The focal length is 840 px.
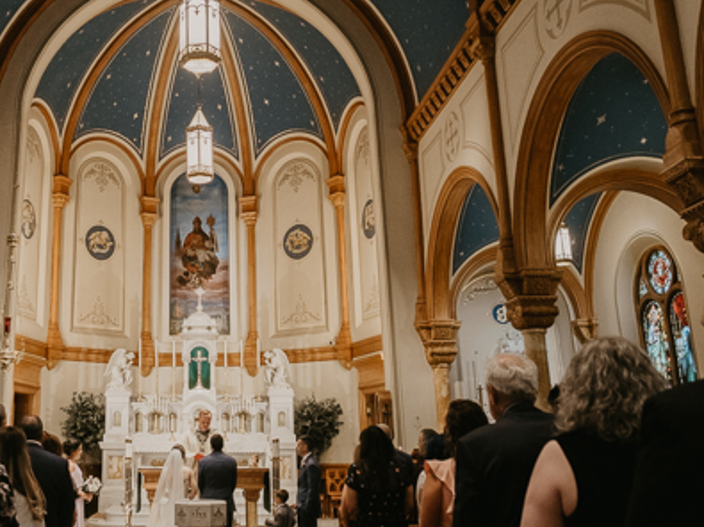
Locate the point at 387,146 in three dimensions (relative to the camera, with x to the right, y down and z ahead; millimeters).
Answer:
(560, -1917, 13971)

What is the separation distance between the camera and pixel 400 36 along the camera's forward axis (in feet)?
43.4

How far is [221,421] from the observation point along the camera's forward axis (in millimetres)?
16316

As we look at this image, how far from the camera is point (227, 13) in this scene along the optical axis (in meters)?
17.5

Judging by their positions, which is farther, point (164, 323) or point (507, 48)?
point (164, 323)

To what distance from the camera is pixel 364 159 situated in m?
18.2

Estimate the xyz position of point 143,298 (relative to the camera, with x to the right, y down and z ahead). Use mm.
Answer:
(-4854, 820, 19321)

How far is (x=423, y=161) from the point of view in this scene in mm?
13432

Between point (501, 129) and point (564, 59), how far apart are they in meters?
1.81

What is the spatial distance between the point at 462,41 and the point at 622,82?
6.67ft

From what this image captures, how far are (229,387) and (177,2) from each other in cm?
831

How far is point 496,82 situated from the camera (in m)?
10.4

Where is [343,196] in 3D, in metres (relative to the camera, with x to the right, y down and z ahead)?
(-0.23, -1.52, 19.21)

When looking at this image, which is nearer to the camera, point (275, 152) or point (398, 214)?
point (398, 214)

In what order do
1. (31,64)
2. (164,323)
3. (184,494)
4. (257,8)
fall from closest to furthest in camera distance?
(184,494) < (31,64) < (257,8) < (164,323)

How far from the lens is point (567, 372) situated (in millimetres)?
2740

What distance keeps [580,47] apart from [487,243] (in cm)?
656

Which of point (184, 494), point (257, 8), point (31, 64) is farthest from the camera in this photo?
point (257, 8)

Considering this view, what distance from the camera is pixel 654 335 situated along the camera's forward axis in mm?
16190

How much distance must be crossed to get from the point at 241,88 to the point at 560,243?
24.9ft

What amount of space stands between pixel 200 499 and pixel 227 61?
12012 millimetres

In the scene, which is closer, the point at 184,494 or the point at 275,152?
the point at 184,494

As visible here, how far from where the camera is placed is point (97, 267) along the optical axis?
19.1m
